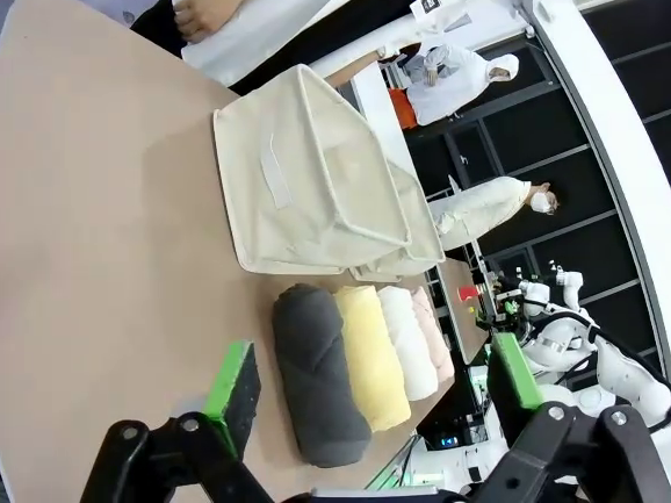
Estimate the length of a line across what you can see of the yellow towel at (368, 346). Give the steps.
Actual size ≈ 21.0 cm
Edge pixels: (356, 287), (387, 429)
Size in the image = √((387 − 356)² + (429 − 287)²) = 145 px
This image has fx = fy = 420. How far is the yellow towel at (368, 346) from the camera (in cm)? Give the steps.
Distance = focal length × actual size / size in the image = 420 × 21.0 / 145 = 60.8 cm
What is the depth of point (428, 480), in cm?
95.1
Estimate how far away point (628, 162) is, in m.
3.485
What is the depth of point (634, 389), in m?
0.899
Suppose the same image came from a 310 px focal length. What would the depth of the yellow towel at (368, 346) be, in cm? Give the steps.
Distance = focal length × actual size / size in the image = 310 × 21.0 / 145 = 44.9 cm
